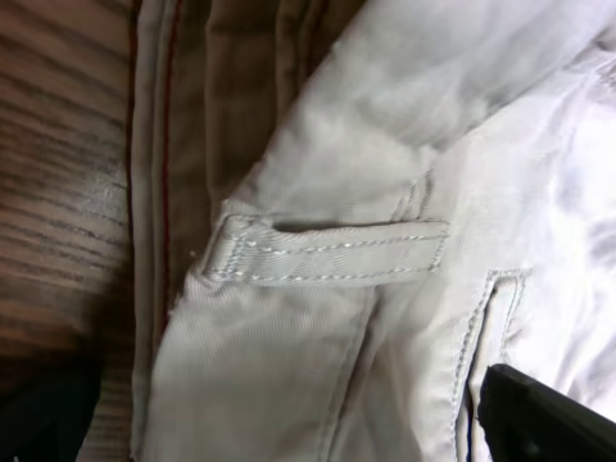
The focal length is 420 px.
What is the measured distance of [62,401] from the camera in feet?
0.266

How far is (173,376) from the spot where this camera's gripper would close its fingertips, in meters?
0.027

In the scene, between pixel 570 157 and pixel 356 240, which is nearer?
pixel 356 240

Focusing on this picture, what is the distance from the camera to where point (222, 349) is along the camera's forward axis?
10.1 cm

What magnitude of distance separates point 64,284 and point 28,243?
1.2cm

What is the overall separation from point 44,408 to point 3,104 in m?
0.059

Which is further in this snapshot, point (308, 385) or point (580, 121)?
point (580, 121)

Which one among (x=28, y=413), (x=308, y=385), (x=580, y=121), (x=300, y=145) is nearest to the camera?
(x=28, y=413)

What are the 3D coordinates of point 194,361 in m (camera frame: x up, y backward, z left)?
(-0.031, -0.099, 0.027)

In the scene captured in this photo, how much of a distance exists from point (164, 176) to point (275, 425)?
7.3 cm

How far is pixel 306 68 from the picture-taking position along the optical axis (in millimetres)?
103

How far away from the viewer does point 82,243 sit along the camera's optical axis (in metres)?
0.090

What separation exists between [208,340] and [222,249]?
0.024 metres

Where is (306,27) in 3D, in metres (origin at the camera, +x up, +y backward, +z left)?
(0.050, -0.102, 0.001)

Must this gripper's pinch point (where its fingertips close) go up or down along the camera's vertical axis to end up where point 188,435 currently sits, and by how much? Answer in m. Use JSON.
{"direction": "down", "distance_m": 0.018}

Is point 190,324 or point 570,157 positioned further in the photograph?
point 570,157

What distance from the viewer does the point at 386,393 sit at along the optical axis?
0.414ft

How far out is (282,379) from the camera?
0.364ft

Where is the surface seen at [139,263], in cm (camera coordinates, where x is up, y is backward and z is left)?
(-0.8, -9.7, 4.0)

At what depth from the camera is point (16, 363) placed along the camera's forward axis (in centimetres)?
8.7

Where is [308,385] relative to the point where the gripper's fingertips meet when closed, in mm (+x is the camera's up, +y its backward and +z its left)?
(-9, -20, -6)

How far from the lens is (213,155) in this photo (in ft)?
0.325

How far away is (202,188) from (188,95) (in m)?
0.021

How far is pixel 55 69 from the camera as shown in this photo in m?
0.081

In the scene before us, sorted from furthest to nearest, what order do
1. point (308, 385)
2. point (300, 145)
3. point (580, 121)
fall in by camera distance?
point (580, 121)
point (308, 385)
point (300, 145)

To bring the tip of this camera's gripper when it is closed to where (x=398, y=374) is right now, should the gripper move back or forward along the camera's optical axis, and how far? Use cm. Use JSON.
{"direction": "forward", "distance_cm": 3.1}
